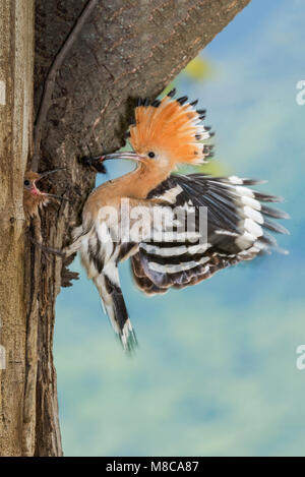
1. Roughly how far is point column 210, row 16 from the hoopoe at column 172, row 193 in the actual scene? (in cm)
21.1 cm
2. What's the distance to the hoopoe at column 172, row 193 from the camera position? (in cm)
117.2 cm
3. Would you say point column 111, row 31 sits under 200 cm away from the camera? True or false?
true
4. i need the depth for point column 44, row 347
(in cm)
112.5 cm
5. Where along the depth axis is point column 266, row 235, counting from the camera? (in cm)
117.7 cm
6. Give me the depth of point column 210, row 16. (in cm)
120.5 cm
